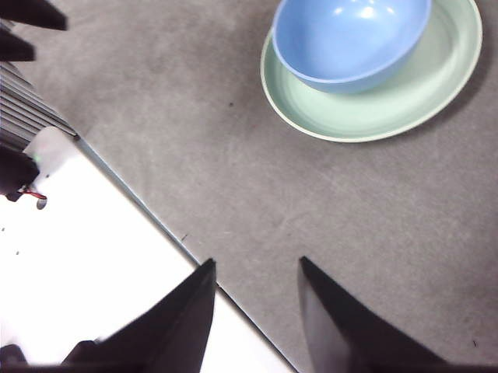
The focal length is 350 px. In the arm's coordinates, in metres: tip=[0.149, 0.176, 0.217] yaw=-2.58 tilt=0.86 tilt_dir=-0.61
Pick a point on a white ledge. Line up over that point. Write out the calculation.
White ledge: at (94, 256)
Going straight down, the gripper lands at: (350, 307)
Error right in the picture ~ -0.272 m
Error up in the picture ~ 0.056 m
Picture right, in the arm's axes = (cos(yaw), sin(yaw)) = (cos(-2.58), sin(-2.58)) = (-0.846, -0.533)
Picture up, in the arm's axes = (-sin(yaw), cos(yaw)) = (0.533, -0.846)
Move = error right * picture right + error up * picture up = -0.272 * (-0.846, -0.533) + 0.056 * (0.533, -0.846) = (0.260, 0.098) m
Target = tip + move = (0.149, 0.176) + (0.260, 0.098) = (0.409, 0.274) m
Distance to move = sqrt(0.260**2 + 0.098**2) = 0.278 m
Lined up to begin with (within 0.02 m)? 0.278 >= 0.02, so no
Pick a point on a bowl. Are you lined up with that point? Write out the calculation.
Bowl: at (350, 38)
Going straight down, the gripper lands at: (350, 307)
Error right in the picture ~ 0.027 m
Error up in the picture ~ 0.256 m
Picture right, in the arm's axes = (cos(yaw), sin(yaw)) = (cos(-2.58), sin(-2.58)) = (-0.846, -0.533)
Picture up, in the arm's axes = (-sin(yaw), cos(yaw)) = (0.533, -0.846)
Move = error right * picture right + error up * picture up = 0.027 * (-0.846, -0.533) + 0.256 * (0.533, -0.846) = (0.114, -0.231) m
Target = tip + move = (0.149, 0.176) + (0.114, -0.231) = (0.263, -0.055) m
Distance to move = sqrt(0.114**2 + (-0.231)**2) = 0.258 m
Lined up (within 0.02 m)? 0.258 >= 0.02, so no
